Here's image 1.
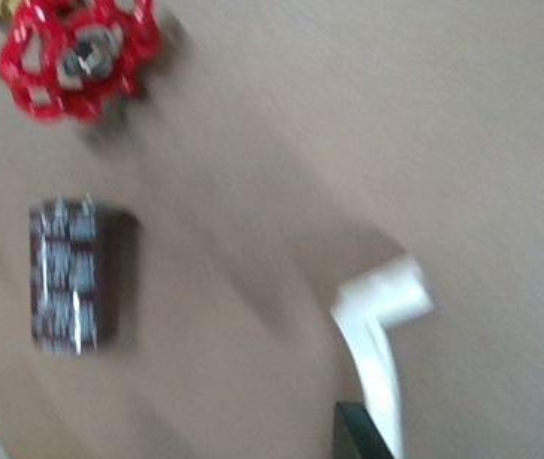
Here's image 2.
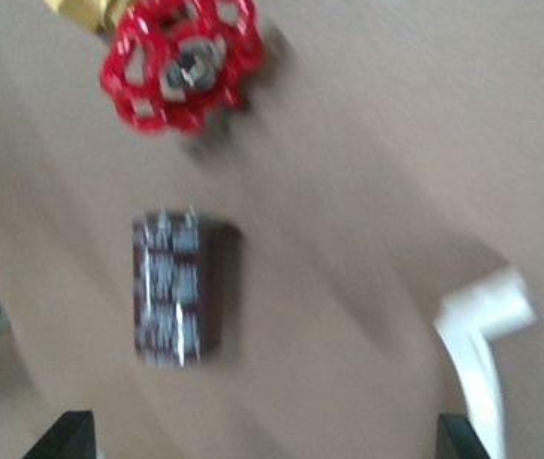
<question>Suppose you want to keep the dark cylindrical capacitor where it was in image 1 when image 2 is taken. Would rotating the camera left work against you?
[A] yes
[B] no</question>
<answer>A</answer>
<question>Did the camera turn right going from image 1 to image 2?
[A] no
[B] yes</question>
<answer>A</answer>
